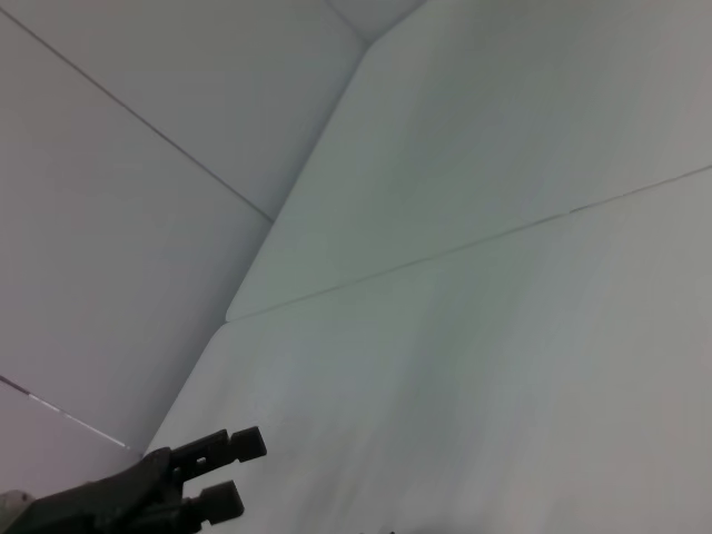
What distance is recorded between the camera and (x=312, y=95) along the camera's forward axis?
44.68 inches

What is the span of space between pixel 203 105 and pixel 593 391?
80.5 cm

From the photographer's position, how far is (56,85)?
89.7 cm

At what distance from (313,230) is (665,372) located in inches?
22.93

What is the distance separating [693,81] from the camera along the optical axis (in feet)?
1.519

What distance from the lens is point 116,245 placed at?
91.8 cm

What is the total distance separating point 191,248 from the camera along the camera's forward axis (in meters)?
0.978

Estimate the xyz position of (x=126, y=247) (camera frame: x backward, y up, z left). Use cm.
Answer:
(-92.5, 3.1, 32.2)

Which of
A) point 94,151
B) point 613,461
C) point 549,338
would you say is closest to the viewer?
point 613,461

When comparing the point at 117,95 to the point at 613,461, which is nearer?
the point at 613,461

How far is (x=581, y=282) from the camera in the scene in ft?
1.404

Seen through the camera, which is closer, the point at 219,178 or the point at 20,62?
the point at 20,62

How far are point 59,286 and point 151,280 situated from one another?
117mm

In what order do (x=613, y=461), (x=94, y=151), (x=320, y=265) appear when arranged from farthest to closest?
1. (x=94, y=151)
2. (x=320, y=265)
3. (x=613, y=461)

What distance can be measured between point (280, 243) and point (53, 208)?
29.4cm

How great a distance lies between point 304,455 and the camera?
559 millimetres

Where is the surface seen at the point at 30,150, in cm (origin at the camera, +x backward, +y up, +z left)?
(-87.0, 15.3, 42.4)

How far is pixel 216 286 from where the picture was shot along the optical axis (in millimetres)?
992

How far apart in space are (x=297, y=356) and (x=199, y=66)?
0.548m

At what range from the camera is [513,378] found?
422 mm

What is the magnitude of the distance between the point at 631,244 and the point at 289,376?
0.368 m

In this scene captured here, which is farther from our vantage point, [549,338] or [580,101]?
[580,101]

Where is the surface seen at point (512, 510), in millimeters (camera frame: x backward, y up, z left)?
(-360, -127, -79)
